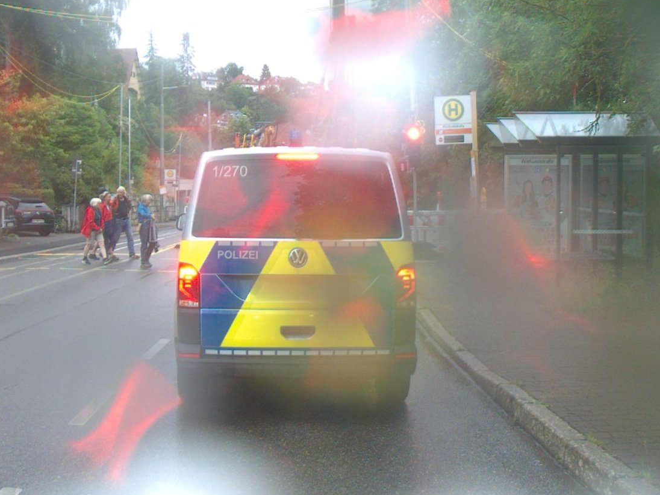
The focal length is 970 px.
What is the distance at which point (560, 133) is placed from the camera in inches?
590

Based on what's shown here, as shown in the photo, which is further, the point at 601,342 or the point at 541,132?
the point at 541,132

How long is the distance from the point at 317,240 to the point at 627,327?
5810mm

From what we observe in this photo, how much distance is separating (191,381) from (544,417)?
8.12 ft

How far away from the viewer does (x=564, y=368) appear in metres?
8.91

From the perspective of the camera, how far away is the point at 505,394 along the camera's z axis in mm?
7926

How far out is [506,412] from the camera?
25.0 feet

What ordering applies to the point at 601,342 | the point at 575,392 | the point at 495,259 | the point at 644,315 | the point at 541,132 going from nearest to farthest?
the point at 575,392 → the point at 601,342 → the point at 644,315 → the point at 541,132 → the point at 495,259

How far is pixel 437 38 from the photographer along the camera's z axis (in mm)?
33018

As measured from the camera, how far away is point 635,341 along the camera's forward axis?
1046cm

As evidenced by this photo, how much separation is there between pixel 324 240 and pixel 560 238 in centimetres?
1317

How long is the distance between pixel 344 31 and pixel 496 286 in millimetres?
43543

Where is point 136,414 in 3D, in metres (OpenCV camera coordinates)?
(-1.39, 1.13, 6.94)

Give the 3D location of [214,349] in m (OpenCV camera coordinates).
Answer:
(-0.84, 0.70, 7.02)

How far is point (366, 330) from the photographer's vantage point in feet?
23.1

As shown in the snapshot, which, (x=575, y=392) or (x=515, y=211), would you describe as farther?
(x=515, y=211)

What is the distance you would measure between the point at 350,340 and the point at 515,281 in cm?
1053

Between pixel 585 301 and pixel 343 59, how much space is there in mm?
46444

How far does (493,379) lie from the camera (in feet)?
27.6

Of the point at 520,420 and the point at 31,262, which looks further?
the point at 31,262

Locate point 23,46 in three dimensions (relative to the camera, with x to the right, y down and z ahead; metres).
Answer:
(-14.24, -8.89, 44.09)

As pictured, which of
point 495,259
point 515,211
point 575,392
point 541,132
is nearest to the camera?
point 575,392

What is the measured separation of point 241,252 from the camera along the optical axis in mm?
7021
